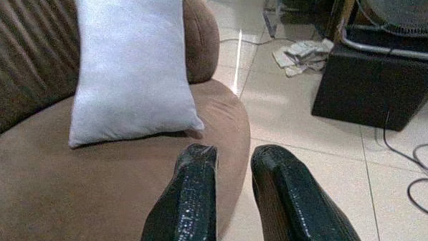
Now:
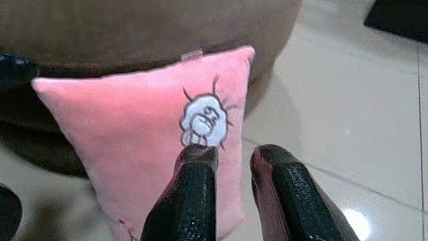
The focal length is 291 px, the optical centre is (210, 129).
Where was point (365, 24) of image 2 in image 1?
[312, 113]
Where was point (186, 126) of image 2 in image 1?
out of view
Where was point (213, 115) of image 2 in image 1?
out of view
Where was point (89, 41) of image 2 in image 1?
out of view
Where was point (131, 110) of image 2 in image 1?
out of view
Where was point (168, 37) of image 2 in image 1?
out of view
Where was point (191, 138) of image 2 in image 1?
out of view
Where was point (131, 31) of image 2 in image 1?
out of view
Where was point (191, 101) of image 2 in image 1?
out of view
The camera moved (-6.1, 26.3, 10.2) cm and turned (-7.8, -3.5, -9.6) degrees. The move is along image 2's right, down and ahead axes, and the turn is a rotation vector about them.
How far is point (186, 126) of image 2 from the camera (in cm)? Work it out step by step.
Match in image 1: out of view, so can't triangulate
Estimated depth ≈ 37.8 cm
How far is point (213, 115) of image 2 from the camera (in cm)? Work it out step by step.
Match in image 1: out of view, so can't triangulate
Estimated depth ≈ 38.9 cm
